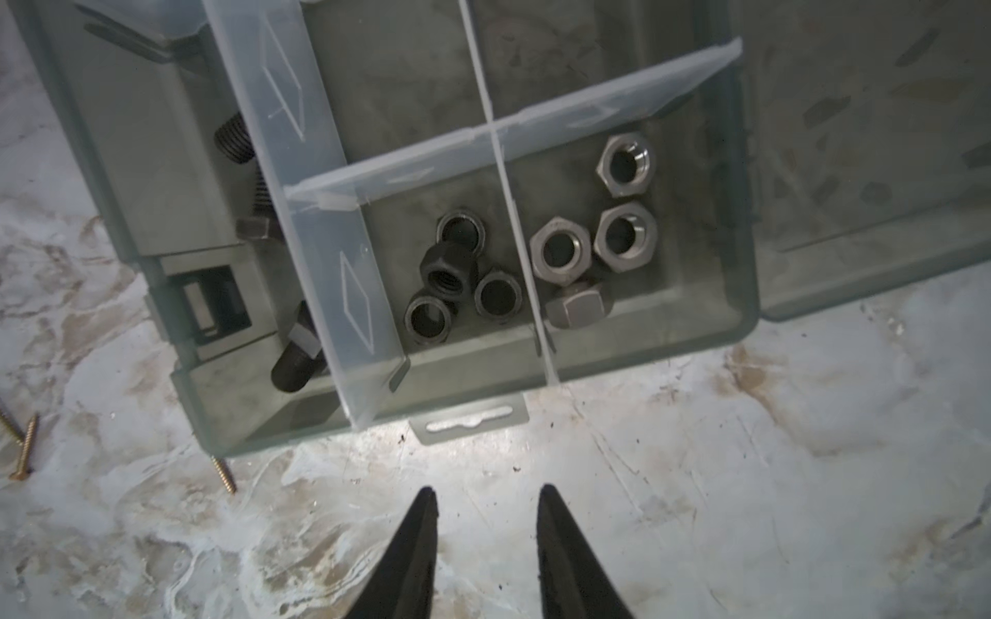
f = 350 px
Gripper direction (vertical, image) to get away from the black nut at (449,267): down.
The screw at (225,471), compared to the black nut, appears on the left side in the image.
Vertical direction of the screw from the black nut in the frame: down
